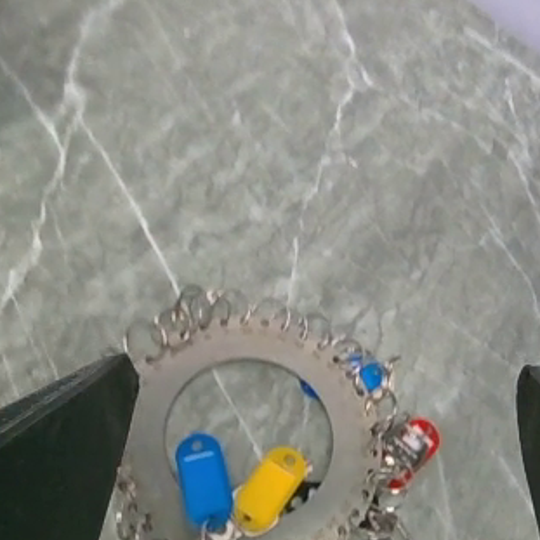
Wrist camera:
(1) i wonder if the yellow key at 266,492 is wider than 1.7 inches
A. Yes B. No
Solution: B
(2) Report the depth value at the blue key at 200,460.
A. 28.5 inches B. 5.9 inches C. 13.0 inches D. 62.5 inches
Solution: C
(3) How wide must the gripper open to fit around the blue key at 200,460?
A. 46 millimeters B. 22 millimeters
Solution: B
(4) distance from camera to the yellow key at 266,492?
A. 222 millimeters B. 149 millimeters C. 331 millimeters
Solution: C
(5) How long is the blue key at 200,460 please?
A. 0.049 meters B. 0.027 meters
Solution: A
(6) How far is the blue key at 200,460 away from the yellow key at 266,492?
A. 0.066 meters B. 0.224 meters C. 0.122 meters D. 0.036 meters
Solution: D
